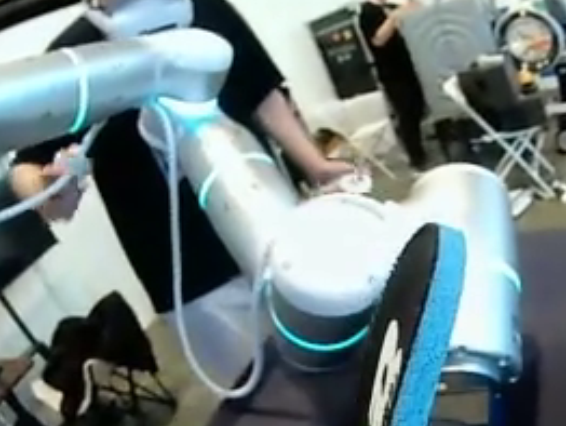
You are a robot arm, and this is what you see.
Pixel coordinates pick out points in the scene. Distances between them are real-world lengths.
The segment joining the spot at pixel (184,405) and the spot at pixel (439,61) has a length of 260.1 cm.
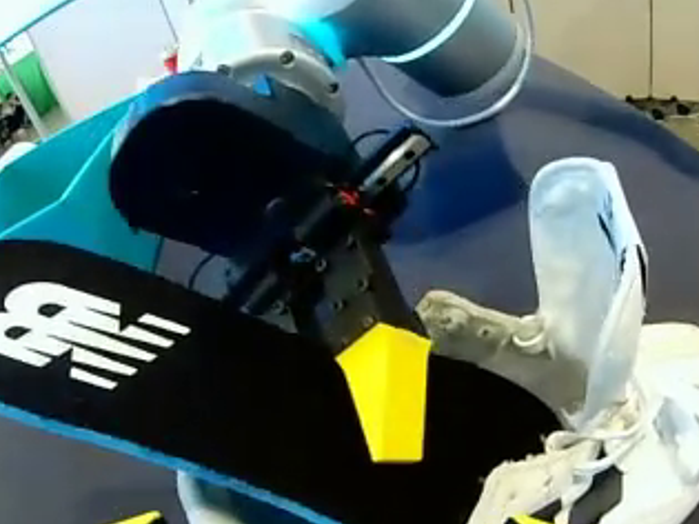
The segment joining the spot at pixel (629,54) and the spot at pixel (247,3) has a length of 246.8 cm.
